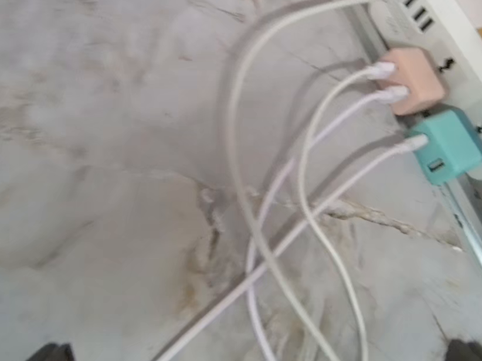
Does the connector located at [454, 151] measure less than 0.07m from side to side?
Yes
What's the distance from my viewpoint to the connector located at [454, 151]? [metres]
0.264m
